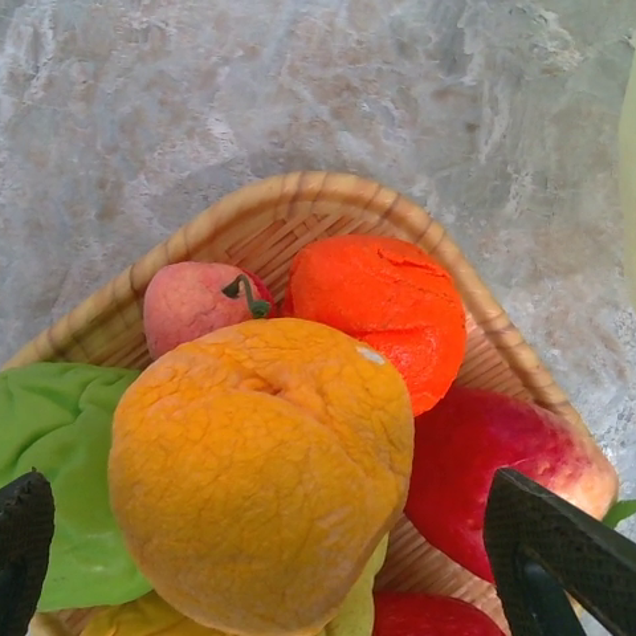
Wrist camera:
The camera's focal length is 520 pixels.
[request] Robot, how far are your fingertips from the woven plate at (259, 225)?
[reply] The woven plate at (259, 225) is 0.108 m away.
